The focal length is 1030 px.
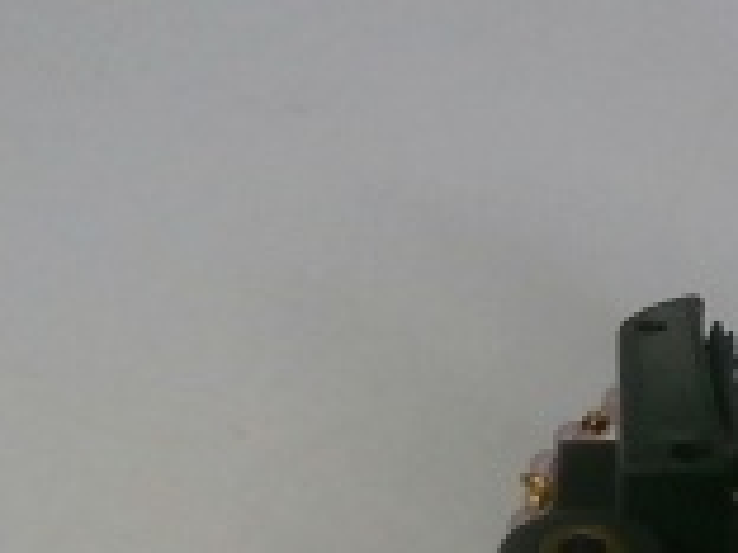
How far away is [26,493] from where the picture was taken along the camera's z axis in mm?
212

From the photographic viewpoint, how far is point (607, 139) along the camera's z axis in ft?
0.75

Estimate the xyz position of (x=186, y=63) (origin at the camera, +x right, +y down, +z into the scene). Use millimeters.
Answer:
(-42, -52, 275)

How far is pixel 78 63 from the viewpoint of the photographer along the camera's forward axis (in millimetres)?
284

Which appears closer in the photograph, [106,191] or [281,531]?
[281,531]

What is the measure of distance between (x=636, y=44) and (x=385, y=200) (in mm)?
72

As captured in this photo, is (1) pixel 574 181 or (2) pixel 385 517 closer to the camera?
(2) pixel 385 517

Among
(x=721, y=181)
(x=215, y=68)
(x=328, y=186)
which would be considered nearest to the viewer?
(x=721, y=181)

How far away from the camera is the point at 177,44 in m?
0.28

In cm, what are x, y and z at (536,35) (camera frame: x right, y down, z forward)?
(4.1, -5.9, 25.2)

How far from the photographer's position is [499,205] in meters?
0.22

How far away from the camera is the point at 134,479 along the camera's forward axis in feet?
0.68

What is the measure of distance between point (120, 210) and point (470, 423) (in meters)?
0.10

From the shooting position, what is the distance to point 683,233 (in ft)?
0.68

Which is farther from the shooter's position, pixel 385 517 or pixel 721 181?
pixel 721 181

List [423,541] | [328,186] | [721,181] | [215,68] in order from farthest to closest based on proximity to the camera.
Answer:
[215,68] > [328,186] > [721,181] > [423,541]

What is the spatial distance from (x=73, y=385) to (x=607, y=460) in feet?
0.53

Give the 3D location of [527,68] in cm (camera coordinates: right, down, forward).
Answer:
(3.8, -5.0, 24.6)

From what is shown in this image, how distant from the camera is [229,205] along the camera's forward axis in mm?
243

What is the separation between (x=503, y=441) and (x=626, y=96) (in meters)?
0.09

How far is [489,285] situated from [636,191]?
38mm

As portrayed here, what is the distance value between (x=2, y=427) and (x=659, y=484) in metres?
0.18

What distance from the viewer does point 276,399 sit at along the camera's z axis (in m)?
0.21
